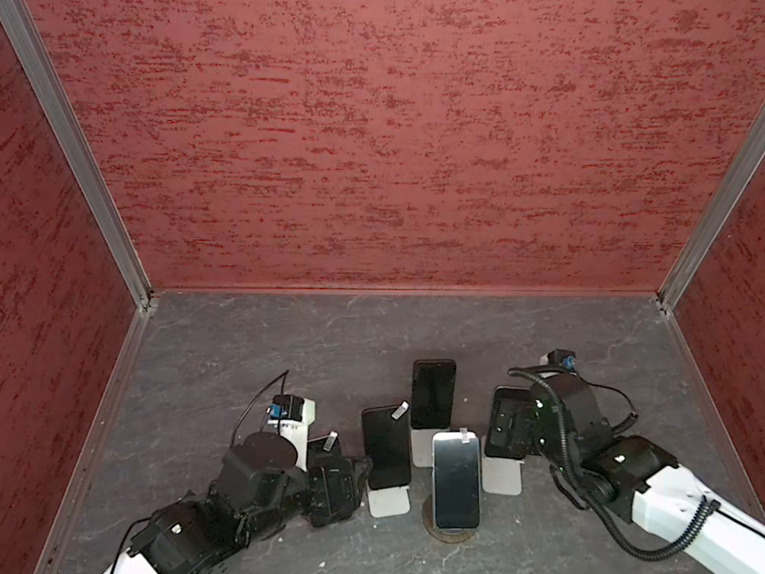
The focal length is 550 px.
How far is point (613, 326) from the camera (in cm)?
118.0
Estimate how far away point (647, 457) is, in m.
0.581
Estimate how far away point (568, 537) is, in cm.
89.3
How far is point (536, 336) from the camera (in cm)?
116.3
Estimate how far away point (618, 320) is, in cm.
119.8
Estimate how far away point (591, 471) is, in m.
0.586
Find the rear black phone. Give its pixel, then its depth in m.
(432, 379), 1.073 m
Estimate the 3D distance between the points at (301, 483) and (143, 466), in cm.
45.3
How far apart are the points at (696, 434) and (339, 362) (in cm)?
68.6
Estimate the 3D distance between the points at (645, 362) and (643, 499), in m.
0.646
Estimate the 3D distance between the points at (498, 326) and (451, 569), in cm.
52.6
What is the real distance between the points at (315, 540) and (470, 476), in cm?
27.1
